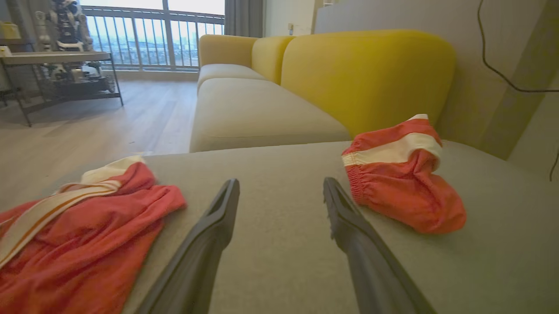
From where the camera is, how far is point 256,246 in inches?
9.68

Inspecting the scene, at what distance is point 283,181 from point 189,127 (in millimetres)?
1483

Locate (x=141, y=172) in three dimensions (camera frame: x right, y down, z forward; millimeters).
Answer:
(-208, 10, 315)

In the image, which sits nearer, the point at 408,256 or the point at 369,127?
the point at 408,256

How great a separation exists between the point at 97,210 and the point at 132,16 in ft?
13.63

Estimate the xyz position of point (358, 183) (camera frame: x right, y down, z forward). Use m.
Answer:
(0.110, 0.025, 0.302)

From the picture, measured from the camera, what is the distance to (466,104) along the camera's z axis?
72.3 centimetres

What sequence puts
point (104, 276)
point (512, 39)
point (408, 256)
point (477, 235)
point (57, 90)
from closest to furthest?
point (104, 276) → point (408, 256) → point (477, 235) → point (512, 39) → point (57, 90)

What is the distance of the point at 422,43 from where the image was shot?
0.66m

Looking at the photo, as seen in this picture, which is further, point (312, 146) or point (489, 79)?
point (489, 79)

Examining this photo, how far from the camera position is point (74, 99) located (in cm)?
191.3

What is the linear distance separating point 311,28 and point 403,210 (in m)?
1.96

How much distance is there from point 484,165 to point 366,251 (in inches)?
24.59

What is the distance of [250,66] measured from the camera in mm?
2689

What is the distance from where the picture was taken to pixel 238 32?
329.3 cm

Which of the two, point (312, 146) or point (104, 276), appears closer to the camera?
point (104, 276)

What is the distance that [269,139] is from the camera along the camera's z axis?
691mm

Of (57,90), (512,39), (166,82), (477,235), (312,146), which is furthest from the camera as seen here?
(166,82)

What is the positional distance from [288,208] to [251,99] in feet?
2.59

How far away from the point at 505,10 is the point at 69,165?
1879 millimetres

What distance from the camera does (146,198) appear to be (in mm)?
268

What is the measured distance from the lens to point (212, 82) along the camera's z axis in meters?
1.36

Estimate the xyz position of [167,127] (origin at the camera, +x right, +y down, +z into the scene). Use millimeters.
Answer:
(-856, -296, 1610)
